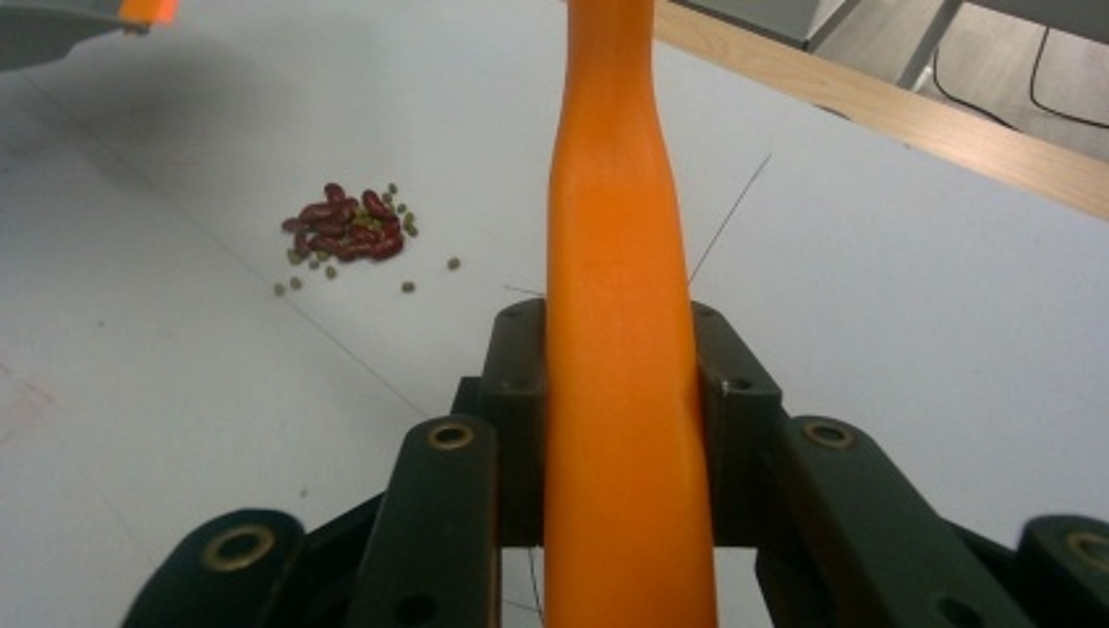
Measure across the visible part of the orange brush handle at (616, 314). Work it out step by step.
Real size ≈ 2.2 cm
Edges: (548, 317), (689, 311)
Size in pixels = √((689 - 548)² + (317 - 311)²) = 141 px
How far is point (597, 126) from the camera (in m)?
0.109
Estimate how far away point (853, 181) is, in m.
0.306
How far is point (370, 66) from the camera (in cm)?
35.7
